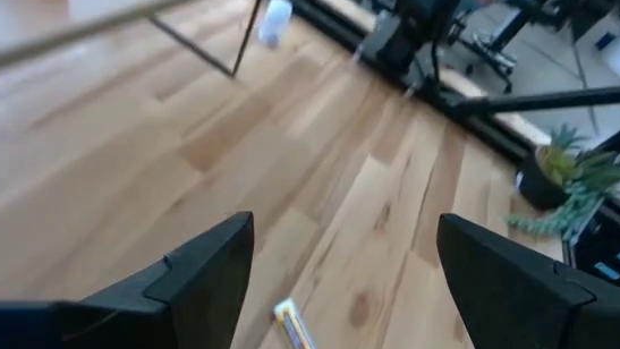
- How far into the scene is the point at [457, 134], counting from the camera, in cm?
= 60.3
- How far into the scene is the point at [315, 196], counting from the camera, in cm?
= 40.4
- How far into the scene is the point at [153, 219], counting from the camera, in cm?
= 32.0
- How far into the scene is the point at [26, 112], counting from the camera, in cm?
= 33.1
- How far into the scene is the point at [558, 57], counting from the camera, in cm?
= 388.1
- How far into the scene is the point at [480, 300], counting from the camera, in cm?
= 8.4
